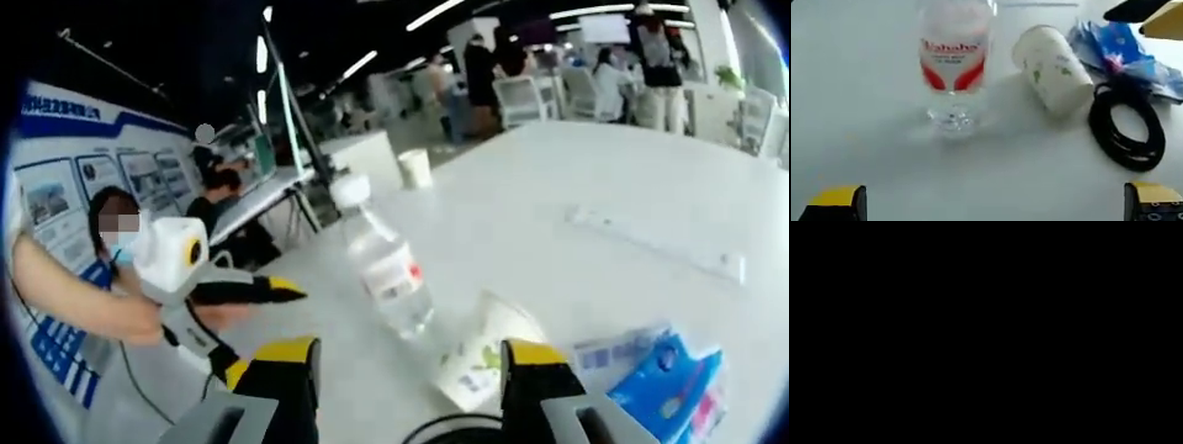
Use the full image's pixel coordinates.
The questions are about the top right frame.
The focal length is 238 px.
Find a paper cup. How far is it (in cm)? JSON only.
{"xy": [1053, 71], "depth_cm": 22.2}
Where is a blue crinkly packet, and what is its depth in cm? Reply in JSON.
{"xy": [1125, 60], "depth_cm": 29.1}
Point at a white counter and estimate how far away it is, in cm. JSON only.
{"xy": [831, 114], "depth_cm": 22.4}
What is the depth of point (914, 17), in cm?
39.8
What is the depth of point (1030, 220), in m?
0.164
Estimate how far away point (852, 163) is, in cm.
18.6
